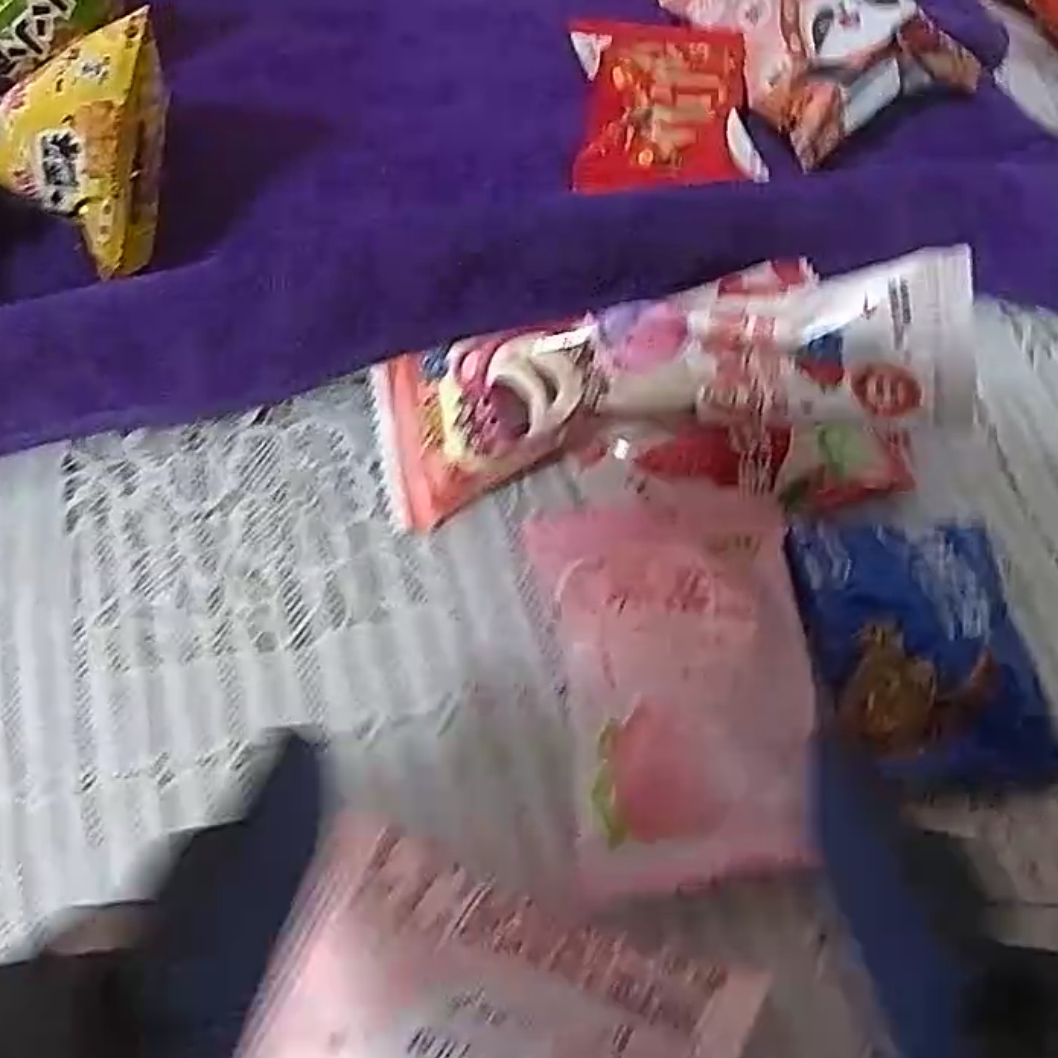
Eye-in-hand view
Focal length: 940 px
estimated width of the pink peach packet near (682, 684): 4.6 centimeters.
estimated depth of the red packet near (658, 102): 24.8 centimeters.
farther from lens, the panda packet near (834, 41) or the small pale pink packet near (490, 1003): The panda packet.
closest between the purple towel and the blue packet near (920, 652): The blue packet.
